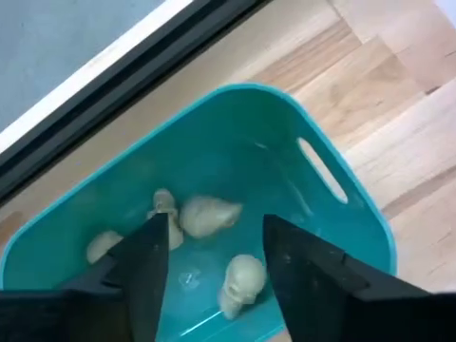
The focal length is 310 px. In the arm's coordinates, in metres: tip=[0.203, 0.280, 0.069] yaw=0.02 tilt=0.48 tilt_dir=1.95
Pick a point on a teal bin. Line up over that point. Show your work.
Teal bin: at (222, 152)
Going straight down, the gripper lands at: (228, 218)
Offset right in the picture ≈ -0.002 m
Offset up in the picture ≈ 0.037 m
Picture right, in the arm's axes = (cos(yaw), sin(yaw)) = (cos(0.02), sin(0.02)) = (1.000, 0.020)
Picture up, in the arm's axes = (-sin(yaw), cos(yaw)) = (-0.020, 1.000)
Move = offset right × picture right + offset up × picture up = -0.002 × (1.000, 0.020) + 0.037 × (-0.020, 1.000) = (-0.003, 0.037) m
Goal = tip + move = (0.203, 0.280) + (-0.003, 0.037) = (0.200, 0.317) m
Length of the move = √((-0.003)² + 0.037²) = 0.037 m
Lined up to begin with (within 0.02 m)? 0.037 ≥ 0.02, so no
